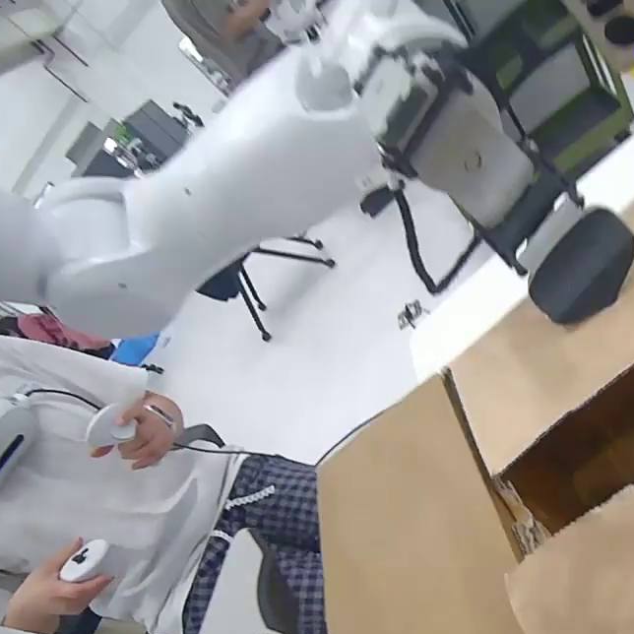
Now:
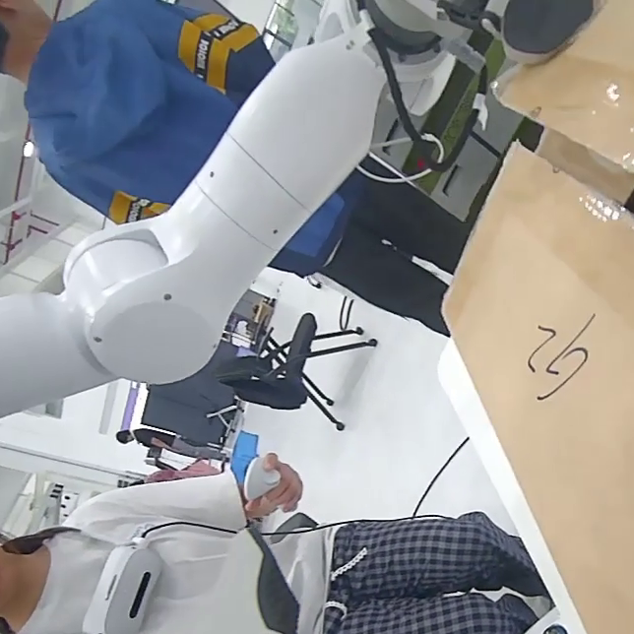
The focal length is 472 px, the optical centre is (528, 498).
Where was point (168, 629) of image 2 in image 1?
[22, 506]
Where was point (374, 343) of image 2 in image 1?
[331, 263]
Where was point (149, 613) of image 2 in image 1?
[8, 481]
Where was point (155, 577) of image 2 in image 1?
[27, 443]
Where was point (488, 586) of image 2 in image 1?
hidden
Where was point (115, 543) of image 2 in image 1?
out of view
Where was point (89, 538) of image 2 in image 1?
out of view
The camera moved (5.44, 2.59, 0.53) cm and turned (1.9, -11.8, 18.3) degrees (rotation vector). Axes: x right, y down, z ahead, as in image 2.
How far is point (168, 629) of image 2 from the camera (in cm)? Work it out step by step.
In image 1: (22, 506)
Lens distortion: too large to triangulate
Depth by eye ≈ 74.4 cm
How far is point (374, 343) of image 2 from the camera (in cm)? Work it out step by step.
In image 1: (331, 263)
Lens distortion: small
Corrected for the turn = (331, 263) rotated by (-1.9, 11.8, -18.3) degrees = (383, 351)
Parallax in x = 383 - 374 = 9 px, too small to triangulate
Depth by eye ≈ 268.1 cm
